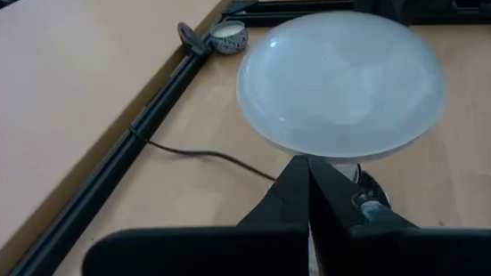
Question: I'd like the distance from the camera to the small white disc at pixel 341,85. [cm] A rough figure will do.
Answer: 13 cm

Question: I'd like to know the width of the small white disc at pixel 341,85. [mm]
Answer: 98 mm

